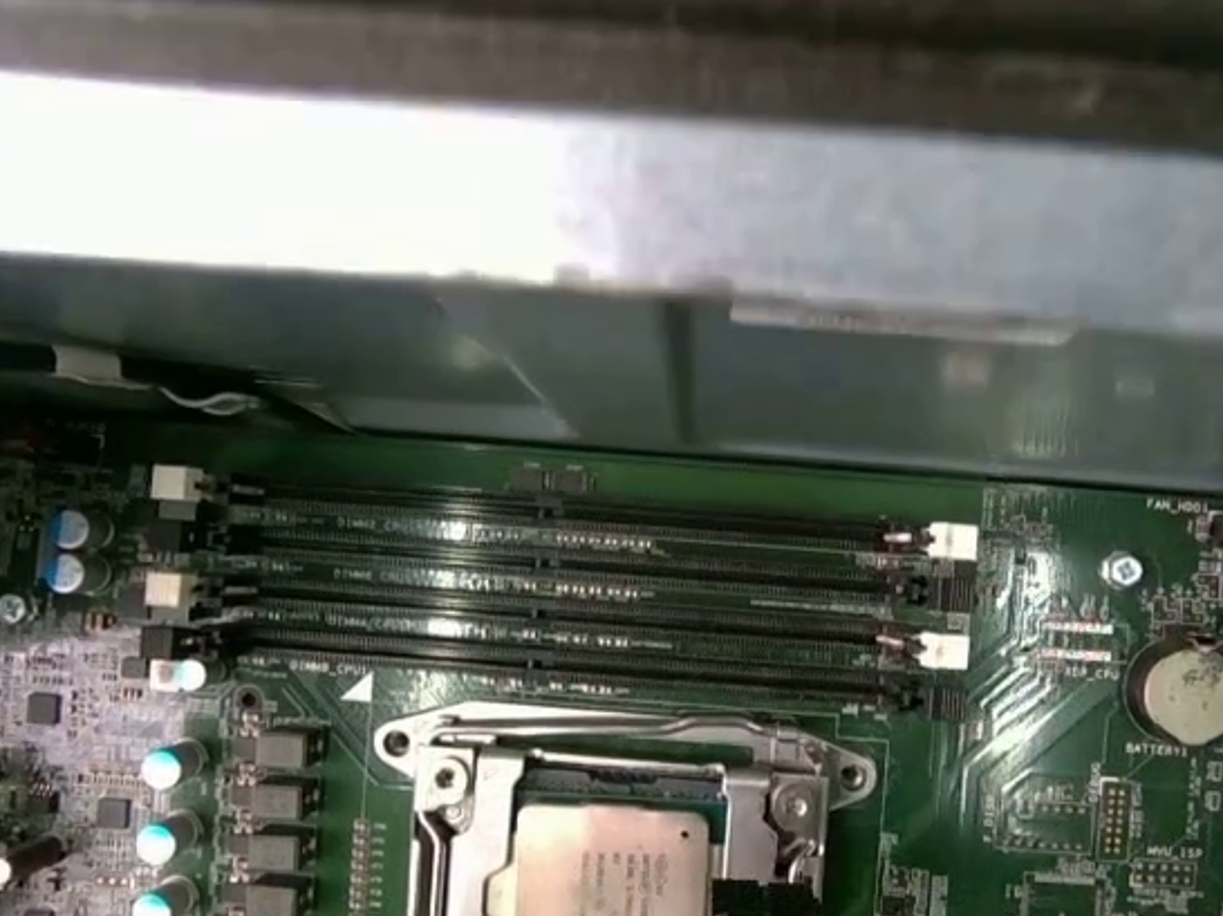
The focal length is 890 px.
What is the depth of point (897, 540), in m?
0.178
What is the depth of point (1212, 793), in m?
0.182
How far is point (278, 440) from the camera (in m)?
0.183
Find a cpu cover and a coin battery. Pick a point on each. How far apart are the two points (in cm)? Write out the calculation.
Cpu cover: pixel (455, 888), depth ≈ 17.7 cm
Coin battery: pixel (1188, 690), depth ≈ 17.6 cm
Difference across the image ≈ 15.2 cm
Depth difference = 17.7 − 17.6 = 0.1 cm
Distance = √(difference across the image² + depth difference²) = √(15.2² + 0.1²) = 15.2 cm
